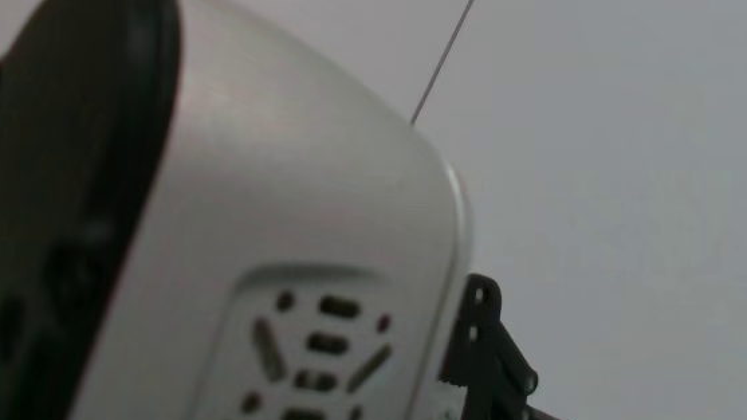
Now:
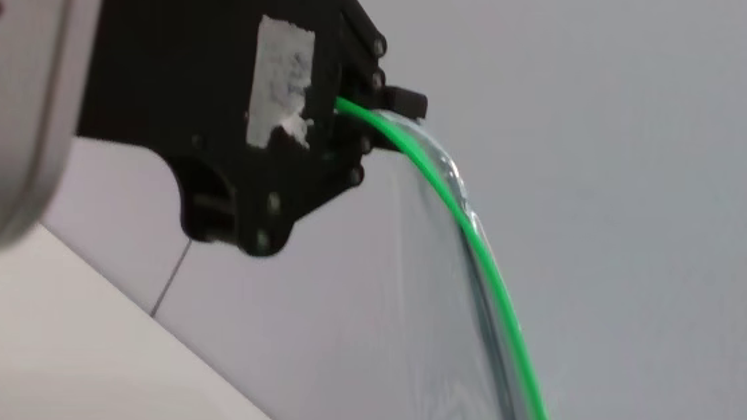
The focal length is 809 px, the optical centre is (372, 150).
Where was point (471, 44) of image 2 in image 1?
[565, 173]
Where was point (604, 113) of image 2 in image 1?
[709, 245]
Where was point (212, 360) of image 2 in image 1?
out of view
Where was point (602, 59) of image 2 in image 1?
[704, 190]
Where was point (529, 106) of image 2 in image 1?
[629, 237]
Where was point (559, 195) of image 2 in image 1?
[667, 330]
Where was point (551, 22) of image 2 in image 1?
[648, 151]
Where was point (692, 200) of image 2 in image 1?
out of view
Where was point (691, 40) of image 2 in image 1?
out of view
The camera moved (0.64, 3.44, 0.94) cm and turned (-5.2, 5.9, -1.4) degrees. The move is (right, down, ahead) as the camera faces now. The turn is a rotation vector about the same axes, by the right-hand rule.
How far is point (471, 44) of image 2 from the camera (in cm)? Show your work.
In image 1: (565, 173)
Lens distortion: small
Without the rotation = (565, 173) rotated by (5.2, -5.9, 1.4) degrees = (479, 103)
Disparity in y = 103 − 44 = 59 px
Pixels from centre = 103 − 150 = -47 px
Depth = (focal length × move down − pixels from centre × move ahead) ÷ disparity = (809 × 3.44 − (-47) × 0.94) ÷ 59 = (2782.96 − (-44.18)) ÷ 59 = 2827.14 ÷ 59 = 47.9 cm
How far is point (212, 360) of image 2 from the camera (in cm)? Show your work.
In image 1: out of view, so can't triangulate
Depth by eye ≈ 54.6 cm
